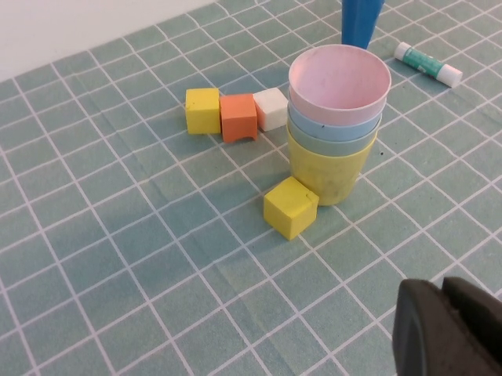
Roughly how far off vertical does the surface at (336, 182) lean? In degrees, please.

approximately 11°

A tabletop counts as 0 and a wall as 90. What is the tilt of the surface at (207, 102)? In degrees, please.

approximately 0°

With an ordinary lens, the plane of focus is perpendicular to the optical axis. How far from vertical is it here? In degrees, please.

approximately 50°

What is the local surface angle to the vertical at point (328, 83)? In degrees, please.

approximately 15°

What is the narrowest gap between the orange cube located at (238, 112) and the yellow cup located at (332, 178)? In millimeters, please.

approximately 82 millimetres

